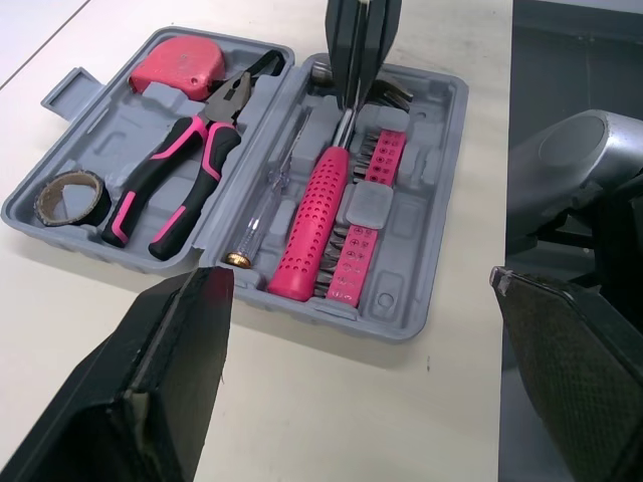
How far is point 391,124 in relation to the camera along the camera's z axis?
25.5 centimetres

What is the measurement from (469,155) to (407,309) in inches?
4.95

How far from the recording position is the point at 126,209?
0.730ft

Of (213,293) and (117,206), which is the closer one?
(213,293)

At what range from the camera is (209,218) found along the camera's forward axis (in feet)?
0.727

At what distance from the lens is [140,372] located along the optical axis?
0.185 ft

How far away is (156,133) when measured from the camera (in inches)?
10.20

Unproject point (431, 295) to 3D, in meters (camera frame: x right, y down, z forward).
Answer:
(0.054, 0.027, 0.200)

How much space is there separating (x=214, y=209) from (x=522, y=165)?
1.039ft

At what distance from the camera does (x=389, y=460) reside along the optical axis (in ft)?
0.579

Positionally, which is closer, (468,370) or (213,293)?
(213,293)

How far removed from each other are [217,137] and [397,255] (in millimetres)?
134

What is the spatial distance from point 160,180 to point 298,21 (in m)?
0.201

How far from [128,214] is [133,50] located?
0.184 meters

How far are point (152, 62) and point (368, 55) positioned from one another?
0.587 ft

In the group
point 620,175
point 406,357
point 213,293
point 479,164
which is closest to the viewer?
point 213,293

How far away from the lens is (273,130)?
0.252 meters

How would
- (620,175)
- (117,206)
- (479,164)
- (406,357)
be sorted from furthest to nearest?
(620,175) → (479,164) → (117,206) → (406,357)

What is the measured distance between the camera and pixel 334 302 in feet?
0.633

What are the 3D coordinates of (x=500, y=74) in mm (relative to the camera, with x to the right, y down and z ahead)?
(137, -129, 305)

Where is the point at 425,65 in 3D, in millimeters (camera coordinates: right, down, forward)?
(80, -138, 311)

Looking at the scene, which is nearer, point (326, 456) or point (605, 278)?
point (326, 456)

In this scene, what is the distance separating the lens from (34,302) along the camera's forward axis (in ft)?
0.697
